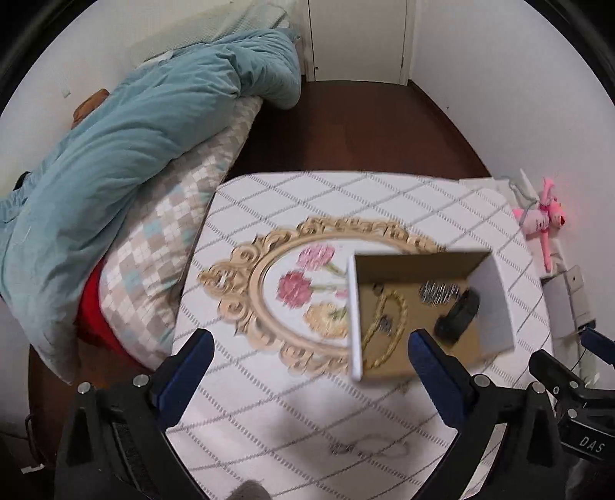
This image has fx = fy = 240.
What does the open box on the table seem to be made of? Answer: Cardboard
In three-dimensional space, how far apart are the teal duvet near column 135, row 127 and the open cardboard box near column 496, row 304? Answer: 571 millimeters
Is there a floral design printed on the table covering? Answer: Yes, there is
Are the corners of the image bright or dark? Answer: Dark
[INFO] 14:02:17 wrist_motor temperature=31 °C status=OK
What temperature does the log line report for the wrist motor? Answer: 31 °C
